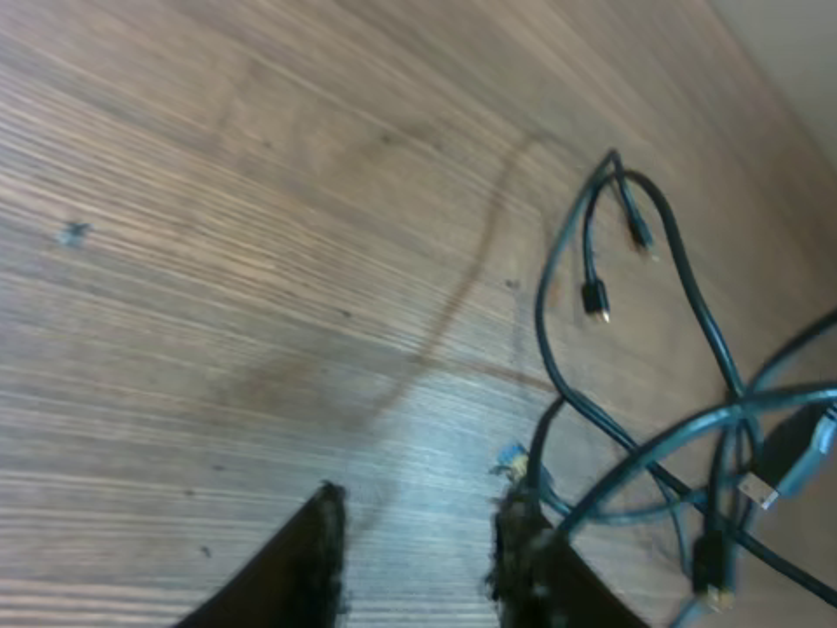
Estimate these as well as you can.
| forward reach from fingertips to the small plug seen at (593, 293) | 28.7 centimetres |
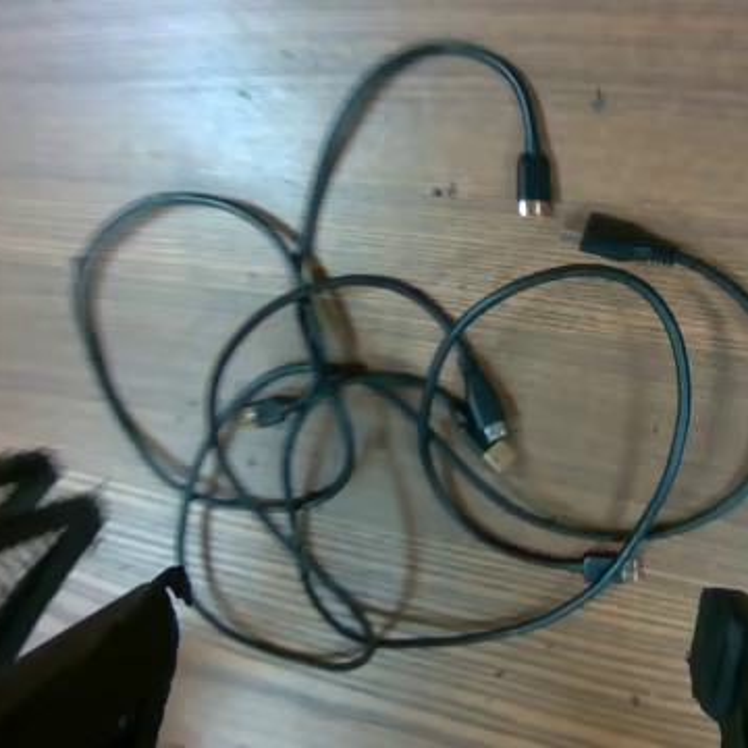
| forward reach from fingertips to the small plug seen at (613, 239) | 22.7 centimetres |
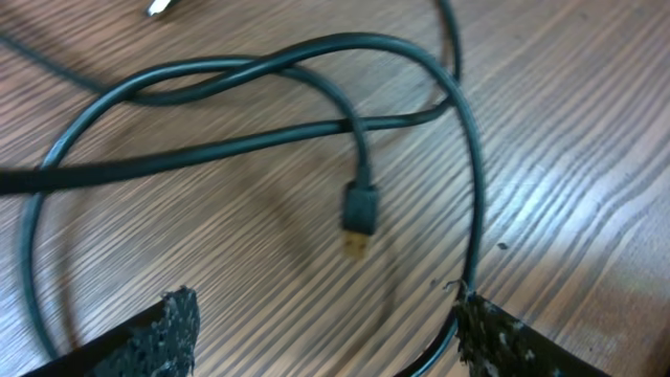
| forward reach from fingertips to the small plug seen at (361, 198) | 8.1 centimetres |
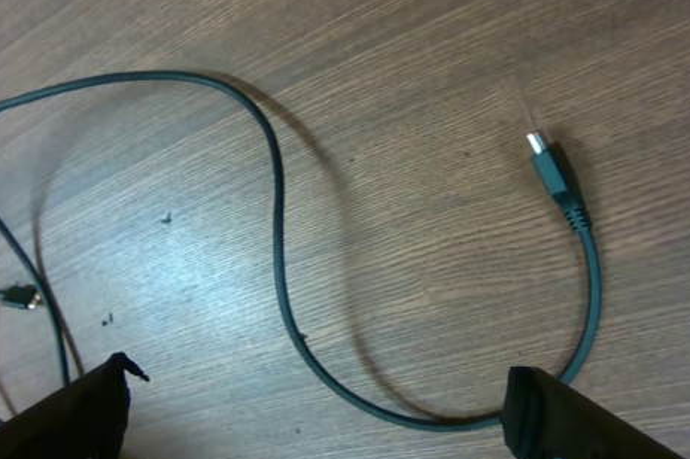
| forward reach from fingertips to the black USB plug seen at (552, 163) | 13.9 centimetres |
